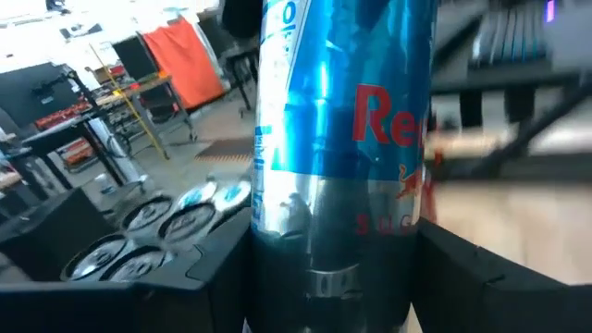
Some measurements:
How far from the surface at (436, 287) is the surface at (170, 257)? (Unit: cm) 19.8 cm or so.
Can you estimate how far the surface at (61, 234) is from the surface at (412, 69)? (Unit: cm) roughly 260.7 cm
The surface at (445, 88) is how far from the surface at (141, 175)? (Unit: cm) It comes to 355.9 cm.
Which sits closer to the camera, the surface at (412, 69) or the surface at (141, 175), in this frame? The surface at (412, 69) sits closer.
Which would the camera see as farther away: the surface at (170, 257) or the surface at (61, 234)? The surface at (61, 234), by depth.
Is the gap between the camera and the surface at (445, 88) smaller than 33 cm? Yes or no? no
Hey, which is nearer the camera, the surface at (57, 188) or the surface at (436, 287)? The surface at (436, 287), I think.
